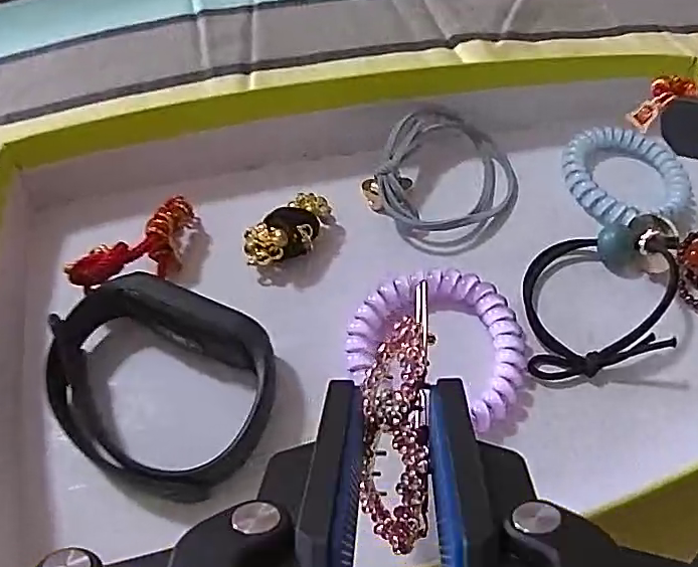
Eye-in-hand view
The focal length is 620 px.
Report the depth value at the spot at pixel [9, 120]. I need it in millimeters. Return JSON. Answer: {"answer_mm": 235}
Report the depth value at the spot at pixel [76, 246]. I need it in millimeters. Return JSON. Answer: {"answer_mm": 195}
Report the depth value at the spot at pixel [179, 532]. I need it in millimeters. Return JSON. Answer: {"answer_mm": 144}
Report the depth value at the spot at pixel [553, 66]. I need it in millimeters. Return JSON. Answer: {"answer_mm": 216}
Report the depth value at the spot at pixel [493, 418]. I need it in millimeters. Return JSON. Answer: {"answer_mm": 160}
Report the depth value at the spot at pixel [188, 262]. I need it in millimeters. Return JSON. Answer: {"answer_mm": 192}
